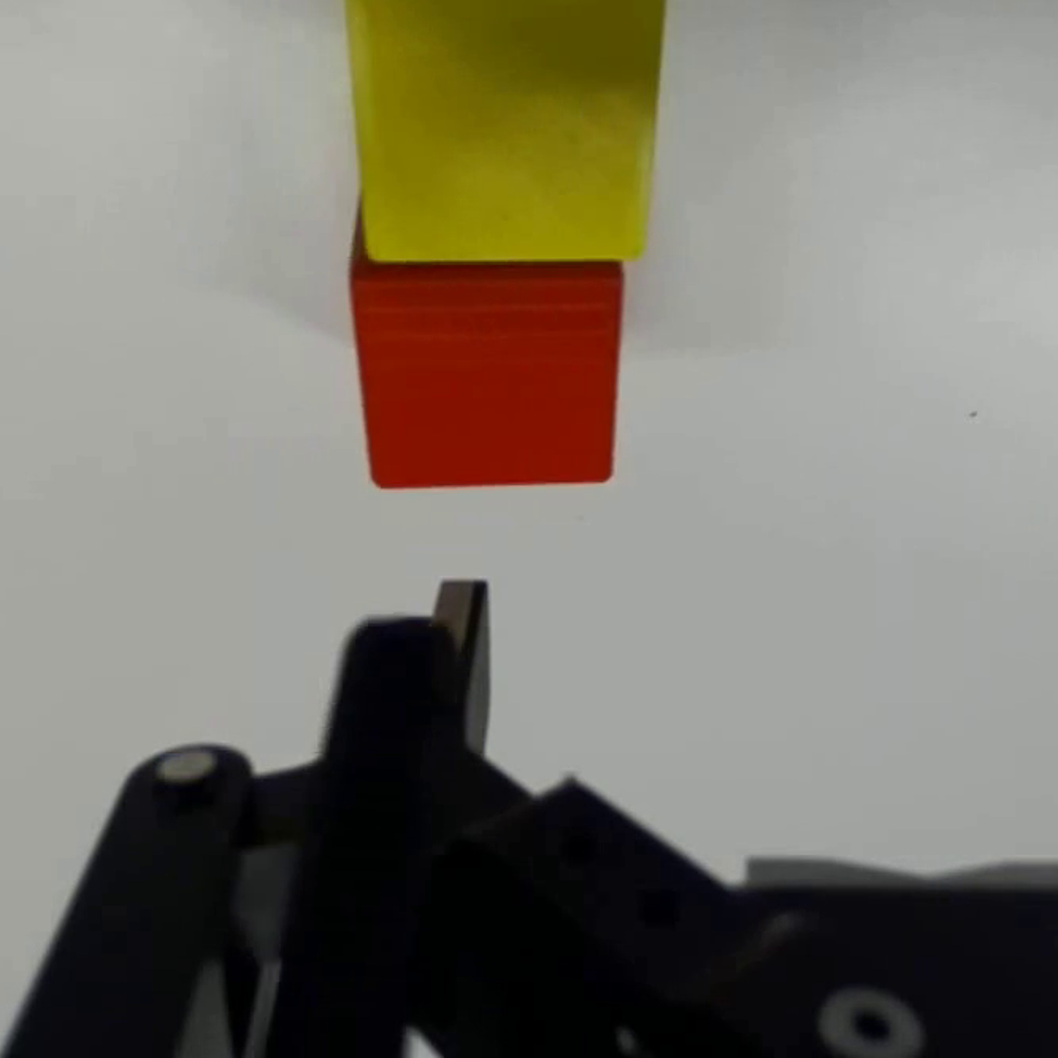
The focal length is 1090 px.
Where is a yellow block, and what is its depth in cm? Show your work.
Pixel: (502, 45)
Edge pixels: (354, 107), (655, 107)
Apparent size = 655 − 354 = 301 px
Physical size ≈ 4.9 cm
Distance = focal length × physical size / apparent size = 1090 × 4.9 / 301 = 17.7 cm
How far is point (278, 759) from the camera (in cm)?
34.2
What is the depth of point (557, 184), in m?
0.186
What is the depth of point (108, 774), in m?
0.339
